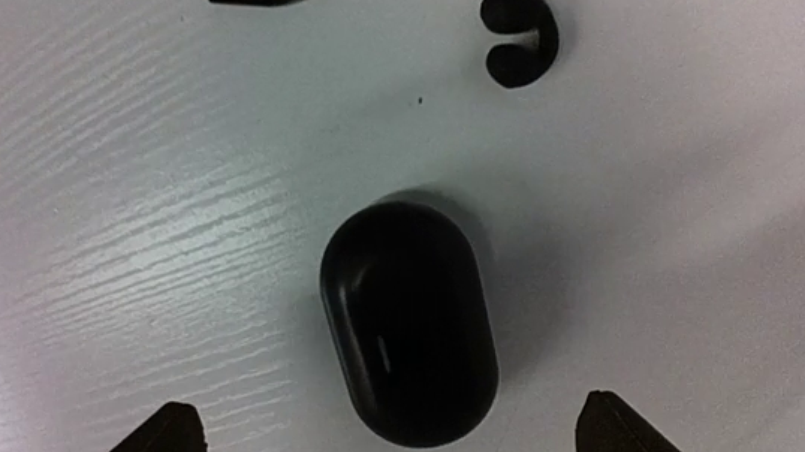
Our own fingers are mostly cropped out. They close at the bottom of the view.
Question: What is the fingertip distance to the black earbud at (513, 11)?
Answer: 10.7 centimeters

